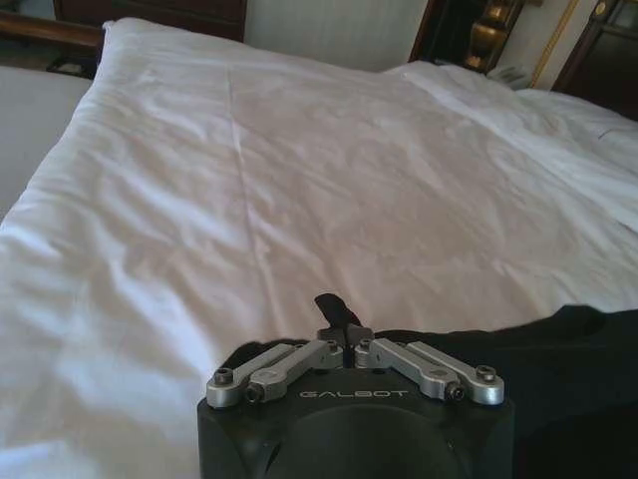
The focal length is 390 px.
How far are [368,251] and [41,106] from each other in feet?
3.492

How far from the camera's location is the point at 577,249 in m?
0.741

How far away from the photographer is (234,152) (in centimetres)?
69.7

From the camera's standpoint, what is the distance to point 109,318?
36.7 cm

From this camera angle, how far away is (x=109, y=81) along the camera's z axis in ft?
2.914

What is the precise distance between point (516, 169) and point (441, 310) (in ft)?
2.189

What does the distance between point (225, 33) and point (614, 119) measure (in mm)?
2365

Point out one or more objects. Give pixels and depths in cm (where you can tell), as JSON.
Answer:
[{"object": "dark shirt", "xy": [558, 349]}, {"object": "duvet", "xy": [300, 180], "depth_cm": 67.8}]

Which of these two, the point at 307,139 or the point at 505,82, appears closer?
the point at 307,139

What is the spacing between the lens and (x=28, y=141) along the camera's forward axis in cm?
91.8

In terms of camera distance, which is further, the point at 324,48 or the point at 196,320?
the point at 324,48

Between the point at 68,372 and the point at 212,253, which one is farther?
the point at 212,253

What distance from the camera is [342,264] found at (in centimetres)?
52.2

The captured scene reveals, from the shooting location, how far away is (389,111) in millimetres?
1118

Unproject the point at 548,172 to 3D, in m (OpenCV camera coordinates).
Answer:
(0.593, -0.186, 1.014)

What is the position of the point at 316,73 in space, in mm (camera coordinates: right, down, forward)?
(-14, -577, 1327)

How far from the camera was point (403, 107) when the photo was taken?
1.197 metres

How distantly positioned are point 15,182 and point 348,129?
2.351ft
